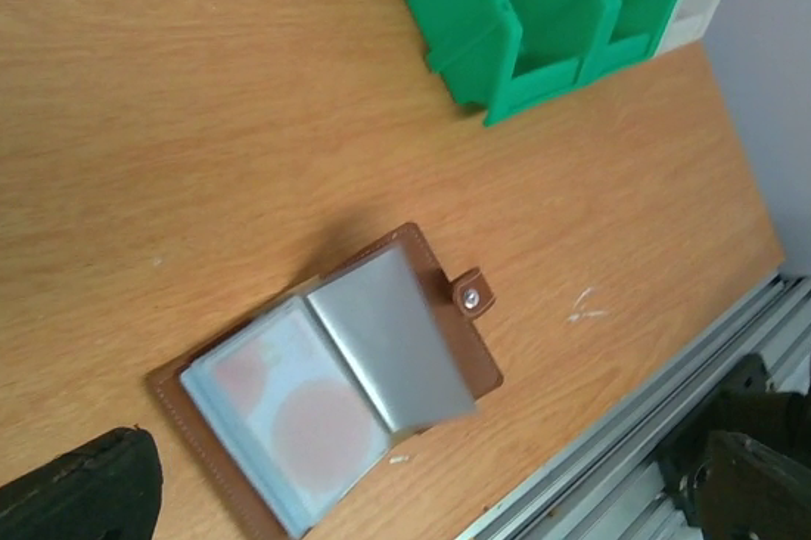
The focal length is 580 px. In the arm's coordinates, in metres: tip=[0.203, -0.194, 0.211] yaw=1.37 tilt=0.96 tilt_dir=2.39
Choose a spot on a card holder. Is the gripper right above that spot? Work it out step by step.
Card holder: pixel (238, 497)
Where the gripper would land: (155, 451)
Gap right in the picture: about 0.037 m
Gap up in the picture: about -0.019 m
Picture right, in the arm's axes = (cos(yaw), sin(yaw)) = (cos(1.37), sin(1.37)) = (0.199, 0.980)
Picture up, in the arm's axes = (-sin(yaw), cos(yaw)) = (-0.980, 0.199)
Move = gap right * picture right + gap up * picture up = 0.037 * (0.199, 0.980) + (-0.019) * (-0.980, 0.199) = (0.026, 0.032) m
New position = tip + move = (0.203, -0.194) + (0.026, 0.032) = (0.229, -0.162) m
Distance to move = sqrt(0.026^2 + 0.032^2) = 0.041 m
Lined up (within 0.02 m)? 0.041 >= 0.02, so no
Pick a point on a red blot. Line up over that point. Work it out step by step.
Red blot: pixel (294, 403)
Where the gripper would land: (155, 451)
Gap right in the picture: about 0.056 m
Gap up in the picture: about 0.024 m
Picture right, in the arm's axes = (cos(yaw), sin(yaw)) = (cos(1.37), sin(1.37)) = (0.199, 0.980)
Picture up, in the arm's axes = (-sin(yaw), cos(yaw)) = (-0.980, 0.199)
Move = gap right * picture right + gap up * picture up = 0.056 * (0.199, 0.980) + 0.024 * (-0.980, 0.199) = (-0.012, 0.060) m
New position = tip + move = (0.203, -0.194) + (-0.012, 0.060) = (0.191, -0.134) m
Distance to move = sqrt((-0.012)^2 + 0.060^2) = 0.061 m
Lined up before the move (within 0.02 m)? 0.061 >= 0.02, so no
